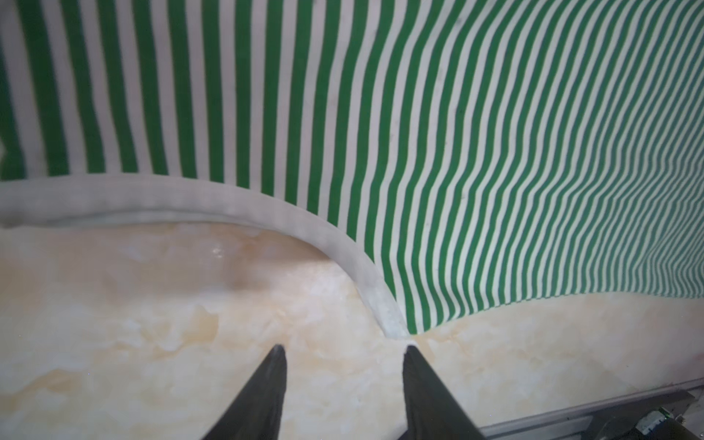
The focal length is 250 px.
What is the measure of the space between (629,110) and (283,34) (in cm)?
19.9

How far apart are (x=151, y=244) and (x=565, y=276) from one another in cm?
25.4

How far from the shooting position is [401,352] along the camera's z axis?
162 millimetres

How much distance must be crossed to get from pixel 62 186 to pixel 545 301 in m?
0.278

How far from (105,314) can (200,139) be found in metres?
0.083

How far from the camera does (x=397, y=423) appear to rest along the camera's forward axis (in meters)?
0.186

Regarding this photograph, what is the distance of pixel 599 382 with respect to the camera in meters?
0.255

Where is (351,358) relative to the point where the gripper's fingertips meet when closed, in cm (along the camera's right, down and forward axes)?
(0.5, 2.9, 5.7)

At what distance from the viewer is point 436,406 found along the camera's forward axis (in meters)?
0.065

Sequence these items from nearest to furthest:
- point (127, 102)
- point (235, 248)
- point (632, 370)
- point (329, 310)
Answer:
point (127, 102), point (235, 248), point (329, 310), point (632, 370)

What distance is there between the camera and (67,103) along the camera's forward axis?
8.1cm

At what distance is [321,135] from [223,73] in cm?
4.1

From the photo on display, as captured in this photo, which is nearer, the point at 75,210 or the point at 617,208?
the point at 75,210

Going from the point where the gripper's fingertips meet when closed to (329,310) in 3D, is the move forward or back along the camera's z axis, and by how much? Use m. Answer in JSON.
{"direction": "forward", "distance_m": 0.041}

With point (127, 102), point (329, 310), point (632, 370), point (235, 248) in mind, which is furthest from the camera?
point (632, 370)

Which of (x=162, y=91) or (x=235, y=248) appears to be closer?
(x=162, y=91)

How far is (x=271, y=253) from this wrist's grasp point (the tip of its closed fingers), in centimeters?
5.4

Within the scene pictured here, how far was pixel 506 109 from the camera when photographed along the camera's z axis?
124mm

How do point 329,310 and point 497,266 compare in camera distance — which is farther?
point 497,266

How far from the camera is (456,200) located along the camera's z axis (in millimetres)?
134

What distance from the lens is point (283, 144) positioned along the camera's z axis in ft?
0.336

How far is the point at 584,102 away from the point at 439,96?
0.301 feet

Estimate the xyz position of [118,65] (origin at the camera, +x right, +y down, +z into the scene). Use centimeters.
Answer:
(-7.4, -4.7, 8.1)

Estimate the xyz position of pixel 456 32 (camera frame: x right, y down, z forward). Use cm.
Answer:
(4.8, -7.5, 10.6)

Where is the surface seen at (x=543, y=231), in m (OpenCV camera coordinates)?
(0.129, 0.008, 0.160)

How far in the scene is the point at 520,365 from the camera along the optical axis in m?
0.205

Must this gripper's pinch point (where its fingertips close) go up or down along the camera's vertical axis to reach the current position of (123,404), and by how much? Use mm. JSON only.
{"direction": "down", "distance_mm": 34}
